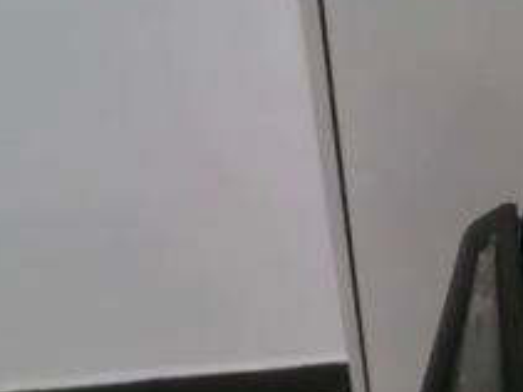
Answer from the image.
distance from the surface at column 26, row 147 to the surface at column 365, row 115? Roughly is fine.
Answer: 46 cm
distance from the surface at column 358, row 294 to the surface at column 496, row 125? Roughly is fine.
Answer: 14 cm
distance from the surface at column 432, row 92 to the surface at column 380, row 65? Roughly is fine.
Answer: 3 cm
